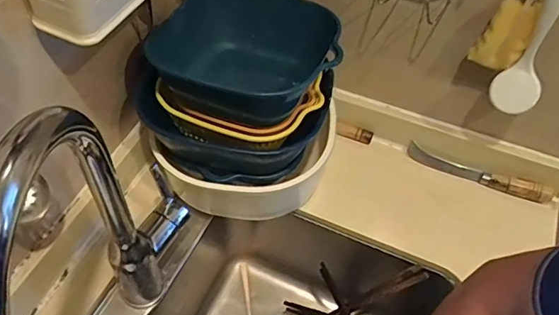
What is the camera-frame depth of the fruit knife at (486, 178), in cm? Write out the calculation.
Edge pixels: (406, 149), (552, 199)
Actual size across the view ≈ 22.8 cm
Size in pixels = sqrt((552 - 406)^2 + (199 - 149)^2) = 154 px
Focal length ≈ 480 px
Depth = focal length * actual size / size in pixels = 480 * 22.8 / 154 = 71.1 cm
